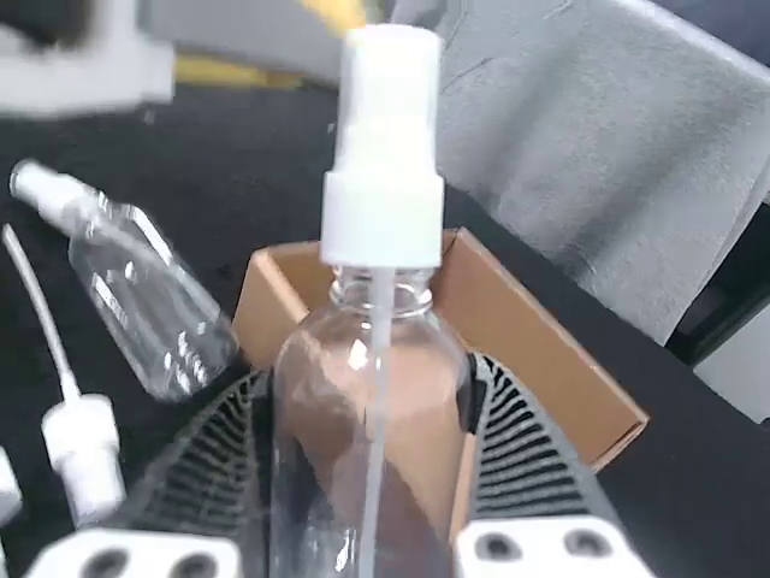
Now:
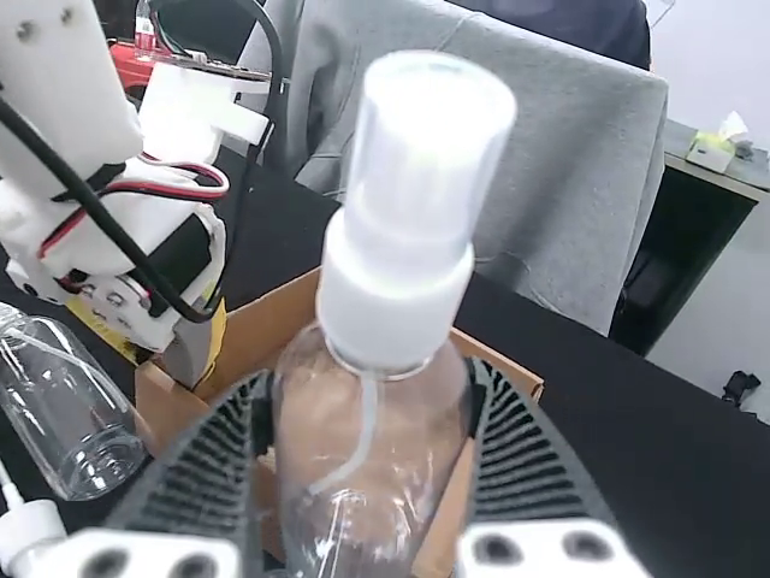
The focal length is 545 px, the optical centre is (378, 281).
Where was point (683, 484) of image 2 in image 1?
[730, 516]
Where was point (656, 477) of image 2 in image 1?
[704, 503]
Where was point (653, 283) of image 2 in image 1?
[699, 307]
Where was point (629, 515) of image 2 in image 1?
[674, 537]
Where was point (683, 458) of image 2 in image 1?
[733, 489]
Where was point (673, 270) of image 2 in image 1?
[723, 298]
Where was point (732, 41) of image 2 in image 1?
out of view
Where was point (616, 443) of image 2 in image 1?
[668, 461]
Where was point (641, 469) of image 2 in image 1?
[691, 492]
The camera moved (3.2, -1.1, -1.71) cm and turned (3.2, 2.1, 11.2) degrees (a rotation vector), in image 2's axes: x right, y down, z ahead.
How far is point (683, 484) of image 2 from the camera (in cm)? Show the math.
Match in image 1: (730, 516)
Lens distortion: small
Corrected for the turn = (730, 516) rotated by (-3.2, -2.1, -11.2) degrees = (751, 475)
Disparity in x = 751 - 683 = 68 px
Pixels from centre = 751 - 378 = 373 px
Depth = (focal length * move right - pixels from centre * move ahead) / disparity = (545 * 3.2 - 373 * (-1.71)) / 68 = (1744 - (-637.83)) / 68 = 2381.83 / 68 = 35.0 cm
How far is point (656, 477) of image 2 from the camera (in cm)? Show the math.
Match in image 1: (704, 503)
Lens distortion: small
Corrected for the turn = (704, 503) rotated by (-3.2, -2.1, -11.2) degrees = (723, 467)
Disparity in x = 723 - 656 = 67 px
Pixels from centre = 723 - 378 = 345 px
Depth = (focal length * move right - pixels from centre * move ahead) / disparity = (545 * 3.2 - 345 * (-1.71)) / 67 = (1744 - (-589.95)) / 67 = 2333.95 / 67 = 34.8 cm
